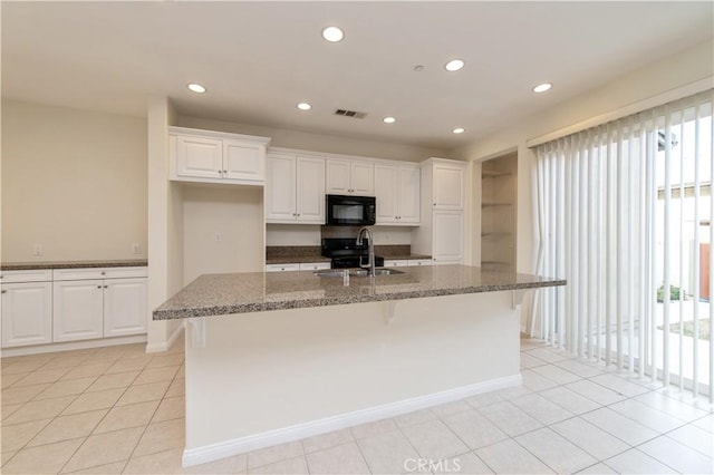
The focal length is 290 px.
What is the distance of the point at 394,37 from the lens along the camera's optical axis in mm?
2053

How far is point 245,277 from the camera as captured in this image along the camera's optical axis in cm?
202

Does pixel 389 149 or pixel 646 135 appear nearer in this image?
pixel 646 135

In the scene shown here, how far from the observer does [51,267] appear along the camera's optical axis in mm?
2896

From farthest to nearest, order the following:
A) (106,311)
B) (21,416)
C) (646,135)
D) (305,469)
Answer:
(106,311), (646,135), (21,416), (305,469)

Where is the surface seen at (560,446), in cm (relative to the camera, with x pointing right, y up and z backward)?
(117, -121, -167)

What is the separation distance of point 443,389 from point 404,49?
101 inches

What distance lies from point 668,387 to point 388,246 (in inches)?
127

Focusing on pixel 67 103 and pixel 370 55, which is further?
pixel 67 103

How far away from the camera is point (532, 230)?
11.2 feet

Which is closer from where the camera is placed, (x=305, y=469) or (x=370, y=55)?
(x=305, y=469)

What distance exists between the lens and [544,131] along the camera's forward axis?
10.6ft

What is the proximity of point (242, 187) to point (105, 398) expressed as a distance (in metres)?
2.42

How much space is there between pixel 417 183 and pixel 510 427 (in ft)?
11.0

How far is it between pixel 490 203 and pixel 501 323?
368 centimetres

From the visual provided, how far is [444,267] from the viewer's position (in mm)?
2559

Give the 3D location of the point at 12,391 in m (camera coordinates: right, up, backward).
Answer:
(-2.62, -1.18, -2.21)

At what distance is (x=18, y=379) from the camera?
2.40 m

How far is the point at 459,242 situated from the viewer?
14.5 feet

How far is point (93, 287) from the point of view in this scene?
9.96 feet

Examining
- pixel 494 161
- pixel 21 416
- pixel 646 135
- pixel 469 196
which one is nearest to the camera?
pixel 21 416

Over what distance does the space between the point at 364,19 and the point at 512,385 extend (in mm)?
2903

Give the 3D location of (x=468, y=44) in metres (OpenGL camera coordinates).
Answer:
(0.81, 1.42, -2.12)
